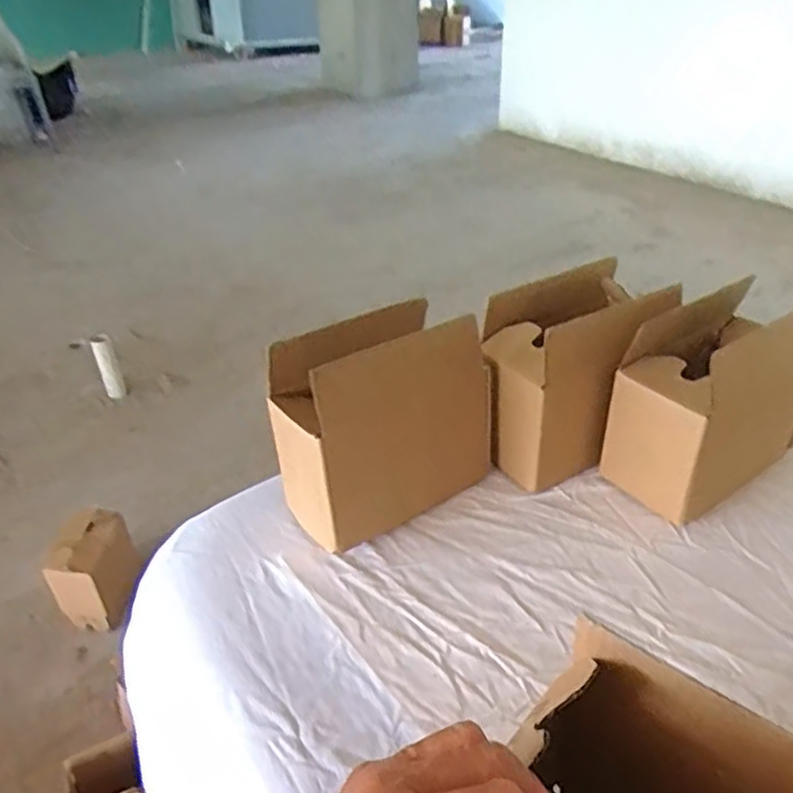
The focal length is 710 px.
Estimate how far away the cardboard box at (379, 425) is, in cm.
64.7
